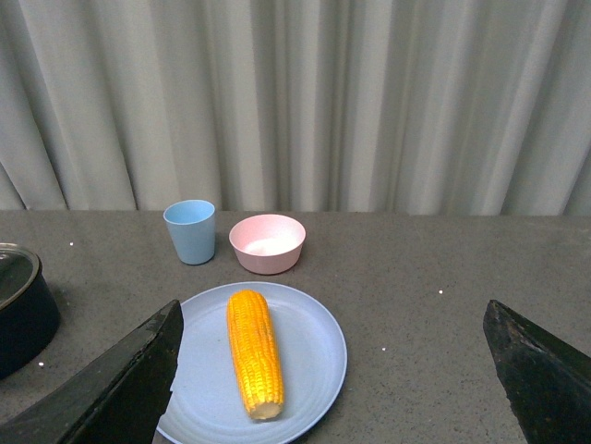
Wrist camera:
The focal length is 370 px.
Tell me whether the hand should shift up or down, as the wrist camera sees it, to point at the corn at (253, 351). Reply in plain English. To line up on the corn at (253, 351), the camera view shows the gripper should go down.
Do we move right or left to line up with the corn at (253, 351)? Reply in plain English. From the hand's current position, the corn at (253, 351) is to the left.
Along the approach direction, how far is the corn at (253, 351) past the fingertips? A rough figure will do. Reply in plain English. Looking down the gripper's axis, the fingertips are behind the corn at (253, 351) by 0.19 m.
